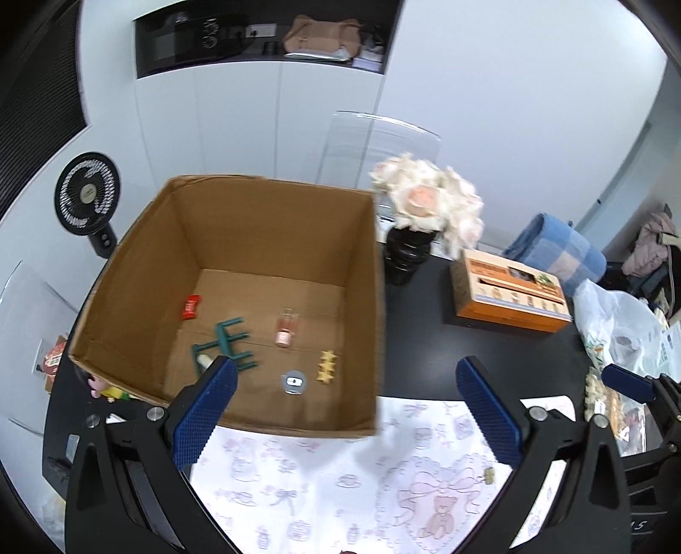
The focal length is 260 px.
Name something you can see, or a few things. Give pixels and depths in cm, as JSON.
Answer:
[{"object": "cardboard box", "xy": [238, 298], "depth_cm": 42.2}, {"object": "star clip", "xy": [326, 372], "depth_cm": 37.1}, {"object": "silver disc", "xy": [294, 382], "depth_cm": 35.8}, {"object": "small pink bottle", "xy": [286, 327], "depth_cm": 39.3}, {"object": "green toy chair", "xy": [224, 347], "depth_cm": 30.9}, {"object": "red wrapper", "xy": [190, 307], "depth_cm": 37.9}]

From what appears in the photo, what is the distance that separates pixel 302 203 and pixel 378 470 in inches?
15.47

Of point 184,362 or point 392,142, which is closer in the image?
point 184,362

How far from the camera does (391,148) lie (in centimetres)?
103.7

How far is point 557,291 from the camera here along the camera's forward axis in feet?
1.66

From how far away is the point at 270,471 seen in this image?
0.29 meters

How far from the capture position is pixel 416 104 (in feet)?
2.84

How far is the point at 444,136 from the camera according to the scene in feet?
3.17

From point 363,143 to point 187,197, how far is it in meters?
0.93

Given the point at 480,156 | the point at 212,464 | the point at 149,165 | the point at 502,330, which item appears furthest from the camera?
the point at 149,165

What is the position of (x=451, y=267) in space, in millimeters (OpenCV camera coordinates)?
(238, -32, 556)

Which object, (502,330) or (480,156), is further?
(480,156)

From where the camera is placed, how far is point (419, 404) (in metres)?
0.38

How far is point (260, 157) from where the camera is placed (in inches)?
44.30

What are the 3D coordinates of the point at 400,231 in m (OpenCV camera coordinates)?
(0.093, -0.086, 0.434)

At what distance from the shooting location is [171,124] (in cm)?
93.0

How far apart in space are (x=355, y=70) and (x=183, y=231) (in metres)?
0.91

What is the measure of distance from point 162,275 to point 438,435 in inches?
19.33
